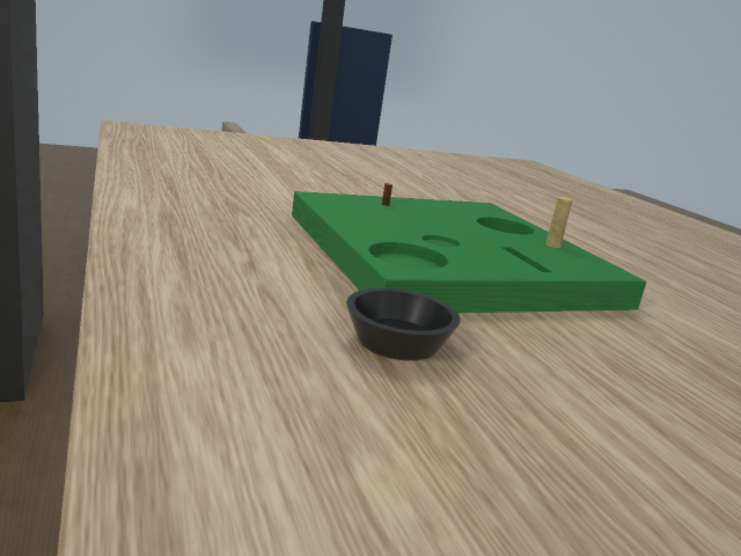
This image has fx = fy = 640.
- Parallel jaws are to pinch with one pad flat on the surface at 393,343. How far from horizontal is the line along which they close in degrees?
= 25
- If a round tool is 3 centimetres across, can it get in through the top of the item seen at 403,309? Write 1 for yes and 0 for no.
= 1
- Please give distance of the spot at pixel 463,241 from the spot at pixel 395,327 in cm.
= 13
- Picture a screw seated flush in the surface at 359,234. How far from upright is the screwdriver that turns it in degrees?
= 0
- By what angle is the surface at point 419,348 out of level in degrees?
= 64
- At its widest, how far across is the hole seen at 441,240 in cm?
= 3
